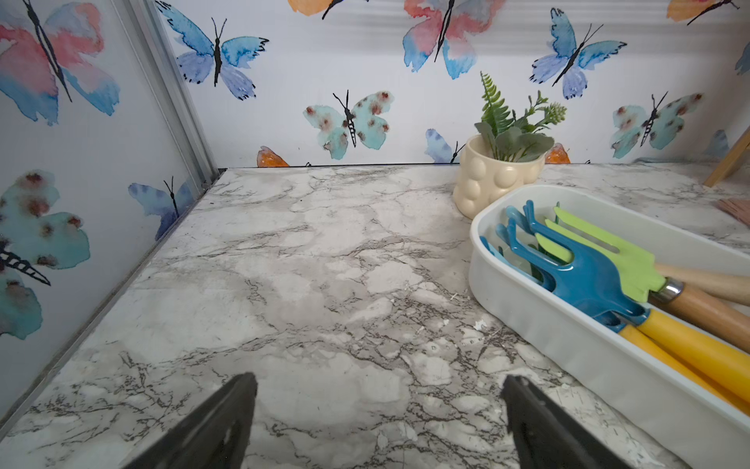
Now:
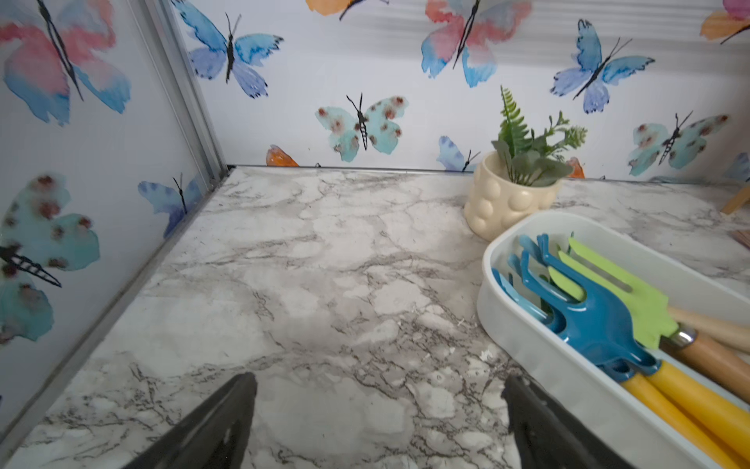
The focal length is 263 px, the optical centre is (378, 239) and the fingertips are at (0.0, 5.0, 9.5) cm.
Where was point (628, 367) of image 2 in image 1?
[619, 320]
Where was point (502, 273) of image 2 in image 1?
[491, 244]
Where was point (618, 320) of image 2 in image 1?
[607, 277]
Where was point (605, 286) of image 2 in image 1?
[593, 247]
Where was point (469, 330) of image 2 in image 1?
[462, 302]
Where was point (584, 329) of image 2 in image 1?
[574, 288]
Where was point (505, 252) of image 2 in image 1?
[493, 224]
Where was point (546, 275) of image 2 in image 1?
[534, 244]
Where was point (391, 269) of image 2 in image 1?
[383, 252]
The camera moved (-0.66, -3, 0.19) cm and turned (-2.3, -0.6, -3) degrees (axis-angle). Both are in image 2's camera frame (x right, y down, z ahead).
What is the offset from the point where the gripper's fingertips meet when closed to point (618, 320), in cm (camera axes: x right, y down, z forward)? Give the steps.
In image 1: (607, 277)
Lens distortion: small
Corrected for the turn = (607, 277) rotated by (2.3, 0.6, 3) degrees = (608, 279)
Disparity in y = 279 − 320 = -41 px
Pixels from centre = 279 − 239 = 40 px
Depth = (focal length × move down − pixels from centre × move ahead) / disparity = (263 × (-3) − 40 × 0.19) / (-41) = (-789 − 7.6) / (-41) = -796.6 / (-41) = 19.4 cm
Right of the camera ≈ 17.8 cm
Down from the camera ≈ 5.6 cm
Offset = (right, down, depth) − fingertips = (17.8, 5.6, 19.4) − (0.0, 5.0, 9.5) = (17.8, 0.6, 9.9) cm
If I closed now, would that point be between the fingertips? no
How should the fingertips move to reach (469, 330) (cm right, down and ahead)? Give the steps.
In image 1: (462, 302)
Lens distortion: small, but non-square pixels can throw off triangulation
Depth by eye ≈ 25.1 cm
Right of the camera ≈ 8.7 cm
Down from the camera ≈ 8.1 cm
Offset = (right, down, depth) − fingertips = (8.7, 8.1, 25.1) − (0.0, 5.0, 9.5) = (8.7, 3.1, 15.6) cm
If I closed now, would that point be between the fingertips? no
